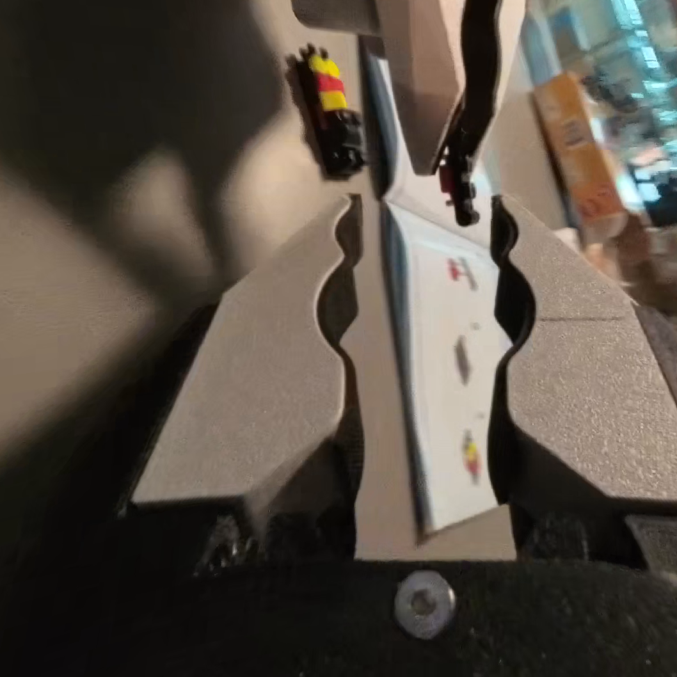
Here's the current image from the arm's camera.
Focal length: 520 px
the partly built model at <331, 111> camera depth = 19 cm
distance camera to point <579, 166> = 45 cm
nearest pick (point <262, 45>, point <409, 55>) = Point <409, 55>
